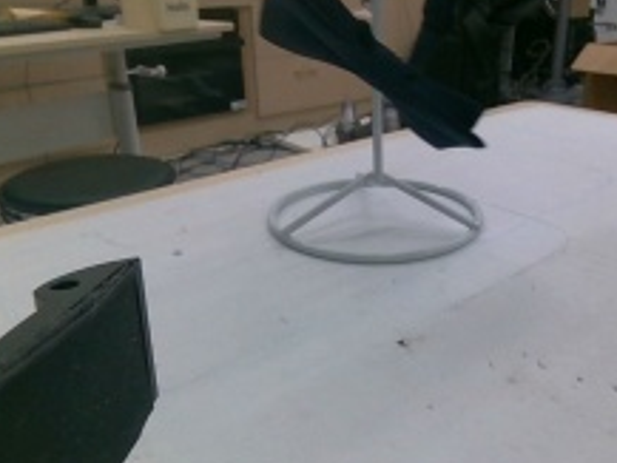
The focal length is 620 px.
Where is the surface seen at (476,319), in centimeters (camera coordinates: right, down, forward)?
(7.9, 4.2, 28.2)

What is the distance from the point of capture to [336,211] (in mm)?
418

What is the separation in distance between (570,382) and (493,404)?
0.120ft

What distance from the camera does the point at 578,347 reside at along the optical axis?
25.5 centimetres

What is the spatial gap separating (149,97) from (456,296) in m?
2.628

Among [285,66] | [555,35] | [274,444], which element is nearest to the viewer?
[274,444]

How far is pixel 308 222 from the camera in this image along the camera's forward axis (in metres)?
0.398

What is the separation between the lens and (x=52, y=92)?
2.373 meters

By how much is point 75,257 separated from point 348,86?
117.61 inches

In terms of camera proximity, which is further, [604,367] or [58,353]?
[604,367]

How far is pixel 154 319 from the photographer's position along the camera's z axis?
0.299 m

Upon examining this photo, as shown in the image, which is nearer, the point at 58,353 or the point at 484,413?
the point at 58,353

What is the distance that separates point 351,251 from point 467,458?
0.561ft

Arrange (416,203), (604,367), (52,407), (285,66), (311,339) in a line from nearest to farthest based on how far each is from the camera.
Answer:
(52,407)
(604,367)
(311,339)
(416,203)
(285,66)

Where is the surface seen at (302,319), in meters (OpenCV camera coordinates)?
(-0.002, 0.041, 0.291)

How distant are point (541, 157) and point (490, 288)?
0.831 ft

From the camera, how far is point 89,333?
76mm

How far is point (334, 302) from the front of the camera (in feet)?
1.000

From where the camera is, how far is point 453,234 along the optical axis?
0.373 m

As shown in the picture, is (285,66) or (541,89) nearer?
(285,66)

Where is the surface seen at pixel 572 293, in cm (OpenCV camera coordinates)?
(13.4, 3.2, 29.8)

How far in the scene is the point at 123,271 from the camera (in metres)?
0.088

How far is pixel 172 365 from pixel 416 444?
0.110 meters
